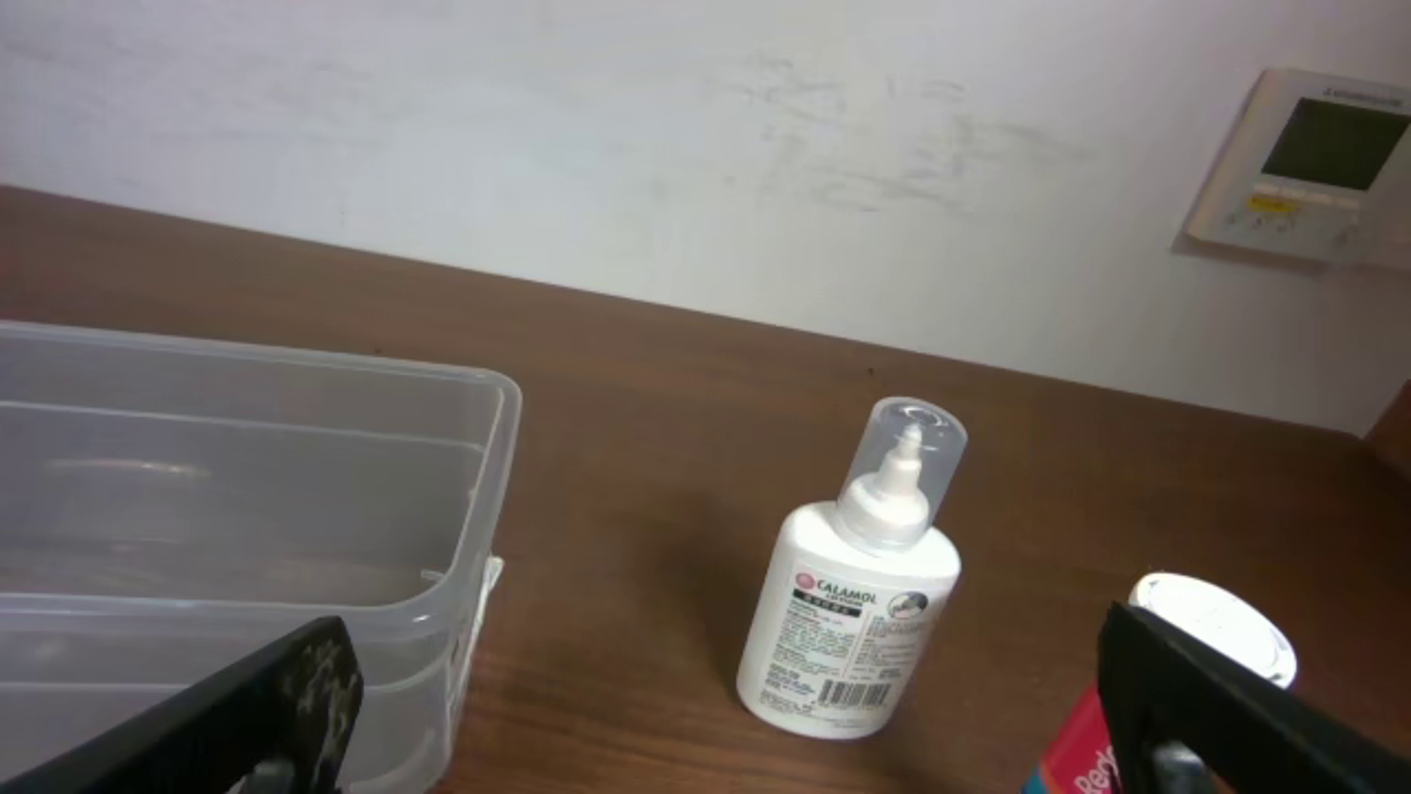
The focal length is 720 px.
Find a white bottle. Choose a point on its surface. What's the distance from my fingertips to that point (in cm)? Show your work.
Where the fingertips would meet: at (697, 657), depth: about 9.5 cm
White bottle: at (865, 565), depth: about 23.9 cm
Forward = object depth - fingertip depth = 23.9 - 9.5 = 14.4 cm
Right of the fingertips: about 5.6 cm
Down from the fingertips: about 2.2 cm
Distance = sqrt(forward^2 + right^2 + down^2) = sqrt(14.4^2 + 5.6^2 + 2.2^2) = 15.6 cm
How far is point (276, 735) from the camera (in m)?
0.07
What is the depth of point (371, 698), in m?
0.09
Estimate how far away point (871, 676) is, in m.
0.26
